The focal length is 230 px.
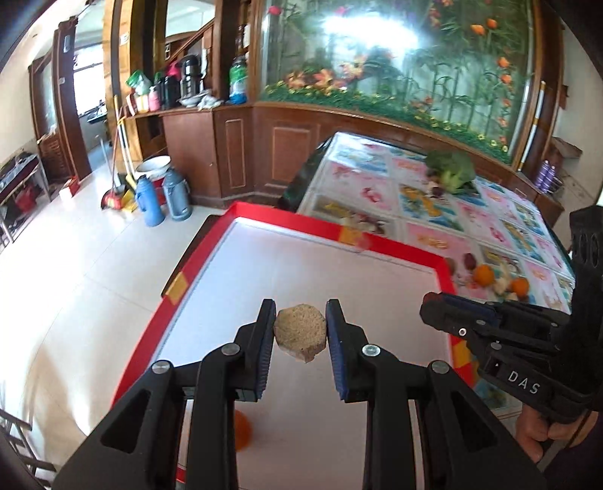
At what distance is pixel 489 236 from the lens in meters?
0.32

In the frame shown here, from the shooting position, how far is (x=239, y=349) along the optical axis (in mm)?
73

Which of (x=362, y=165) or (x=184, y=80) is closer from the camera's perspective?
(x=362, y=165)

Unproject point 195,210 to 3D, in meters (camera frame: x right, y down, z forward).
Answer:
(-0.726, -0.264, 1.503)

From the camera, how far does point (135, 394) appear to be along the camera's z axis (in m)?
0.04

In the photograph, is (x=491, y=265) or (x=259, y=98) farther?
(x=259, y=98)

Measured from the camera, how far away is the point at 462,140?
101.1 centimetres

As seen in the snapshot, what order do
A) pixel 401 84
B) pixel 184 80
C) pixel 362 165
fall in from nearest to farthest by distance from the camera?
pixel 362 165, pixel 401 84, pixel 184 80

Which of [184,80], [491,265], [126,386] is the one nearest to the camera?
[126,386]

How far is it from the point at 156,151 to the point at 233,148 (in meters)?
0.83

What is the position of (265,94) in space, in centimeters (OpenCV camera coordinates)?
(-19.6, -89.5, 112.8)

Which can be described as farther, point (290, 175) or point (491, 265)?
point (290, 175)

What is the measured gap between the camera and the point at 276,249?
0.778ft

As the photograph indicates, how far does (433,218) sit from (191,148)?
4.534 ft

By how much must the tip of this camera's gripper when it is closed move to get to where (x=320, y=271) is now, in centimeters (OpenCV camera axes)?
(2.1, -1.2, 9.3)

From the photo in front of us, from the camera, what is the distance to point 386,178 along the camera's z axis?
0.43 m

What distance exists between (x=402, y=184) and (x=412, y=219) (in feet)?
0.40

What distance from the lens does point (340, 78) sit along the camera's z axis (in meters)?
0.99

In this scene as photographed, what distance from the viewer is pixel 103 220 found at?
4.499 ft

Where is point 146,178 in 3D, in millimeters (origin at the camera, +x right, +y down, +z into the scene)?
(-958, -441, 1177)

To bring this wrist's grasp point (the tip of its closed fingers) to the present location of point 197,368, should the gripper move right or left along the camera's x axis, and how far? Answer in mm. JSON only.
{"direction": "left", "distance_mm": 33}

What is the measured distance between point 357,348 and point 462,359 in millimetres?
153

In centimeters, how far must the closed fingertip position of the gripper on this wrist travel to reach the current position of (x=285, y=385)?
6.3

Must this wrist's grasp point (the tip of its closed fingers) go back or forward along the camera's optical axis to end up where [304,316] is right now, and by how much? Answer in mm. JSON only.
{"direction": "back", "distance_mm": 22}

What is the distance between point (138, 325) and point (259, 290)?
3.378 ft

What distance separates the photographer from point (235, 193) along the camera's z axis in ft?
4.93

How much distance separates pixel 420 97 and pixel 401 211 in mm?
1133
